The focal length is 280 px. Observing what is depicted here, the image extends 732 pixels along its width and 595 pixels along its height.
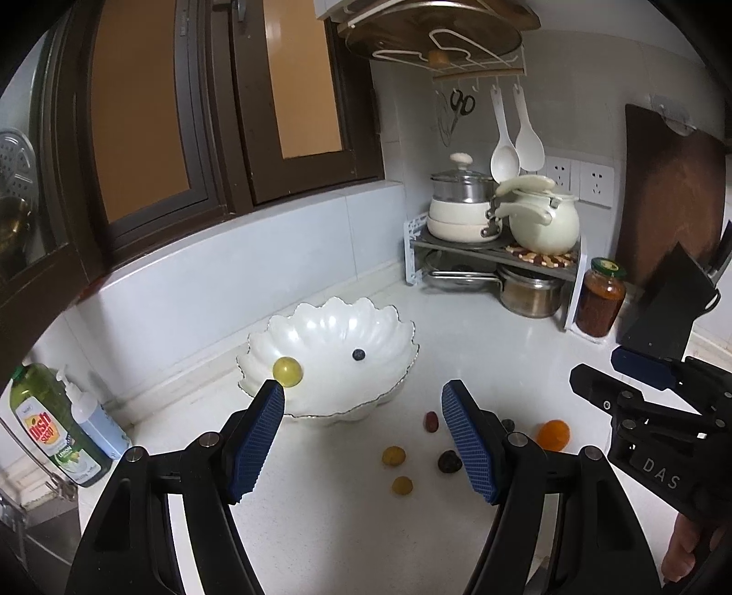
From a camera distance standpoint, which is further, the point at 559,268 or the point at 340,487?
the point at 559,268

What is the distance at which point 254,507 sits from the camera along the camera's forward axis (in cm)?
26.1

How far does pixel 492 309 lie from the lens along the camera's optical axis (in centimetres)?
56.9

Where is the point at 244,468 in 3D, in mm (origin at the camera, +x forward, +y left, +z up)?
(69, 35, -47)

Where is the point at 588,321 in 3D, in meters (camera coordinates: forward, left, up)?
(0.425, -0.448, -0.021)

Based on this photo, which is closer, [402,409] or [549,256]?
[402,409]

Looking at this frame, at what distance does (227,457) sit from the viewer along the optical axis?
6.6 centimetres

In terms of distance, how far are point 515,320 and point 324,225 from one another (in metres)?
0.44

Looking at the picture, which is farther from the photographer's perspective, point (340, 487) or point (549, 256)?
point (549, 256)

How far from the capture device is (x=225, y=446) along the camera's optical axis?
70mm

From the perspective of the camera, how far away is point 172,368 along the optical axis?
0.42 metres

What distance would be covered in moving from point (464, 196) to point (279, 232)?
0.37 metres

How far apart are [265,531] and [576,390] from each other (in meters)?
0.33

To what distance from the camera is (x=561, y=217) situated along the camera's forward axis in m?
0.41

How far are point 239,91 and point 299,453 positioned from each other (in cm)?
62.4

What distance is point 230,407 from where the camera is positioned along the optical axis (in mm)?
412

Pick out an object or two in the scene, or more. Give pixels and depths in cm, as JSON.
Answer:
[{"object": "blueberry", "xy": [359, 355], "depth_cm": 46.6}, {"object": "scalloped white bowl", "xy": [389, 330], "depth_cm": 47.8}, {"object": "green grape", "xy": [287, 371], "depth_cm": 41.9}, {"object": "small orange fruit", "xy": [552, 435], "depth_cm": 26.2}]

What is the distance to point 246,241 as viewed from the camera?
0.45 m
